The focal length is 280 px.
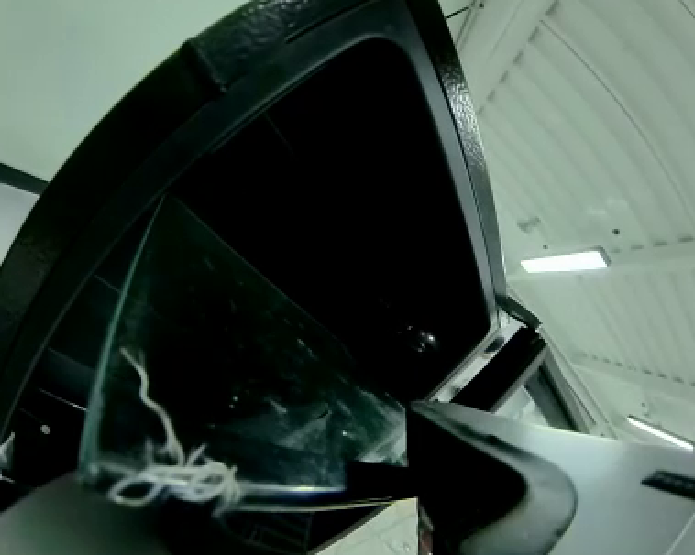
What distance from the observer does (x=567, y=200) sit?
1984 millimetres

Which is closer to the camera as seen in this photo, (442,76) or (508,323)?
(442,76)

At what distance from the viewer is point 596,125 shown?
4.282ft

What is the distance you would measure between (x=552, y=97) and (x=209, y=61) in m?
2.358

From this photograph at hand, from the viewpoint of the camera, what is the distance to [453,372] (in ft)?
0.981

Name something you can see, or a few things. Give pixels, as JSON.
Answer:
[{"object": "glass shelf", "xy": [233, 358]}]

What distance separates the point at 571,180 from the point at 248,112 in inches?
104.30

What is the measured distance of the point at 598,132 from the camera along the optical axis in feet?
4.370

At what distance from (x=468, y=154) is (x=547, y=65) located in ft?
7.105

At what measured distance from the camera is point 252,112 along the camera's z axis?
3.47 inches

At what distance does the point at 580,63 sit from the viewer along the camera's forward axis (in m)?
1.101

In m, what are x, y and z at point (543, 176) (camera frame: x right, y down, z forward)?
(1.736, -0.901, 2.050)

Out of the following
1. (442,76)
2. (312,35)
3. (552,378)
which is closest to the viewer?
(312,35)

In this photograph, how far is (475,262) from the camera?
208 mm

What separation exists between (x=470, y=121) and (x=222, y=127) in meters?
0.128

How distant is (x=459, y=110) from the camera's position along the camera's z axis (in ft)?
0.422

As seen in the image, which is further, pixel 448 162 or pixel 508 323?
pixel 508 323

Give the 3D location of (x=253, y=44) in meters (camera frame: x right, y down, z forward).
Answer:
(-0.032, -0.078, 0.075)
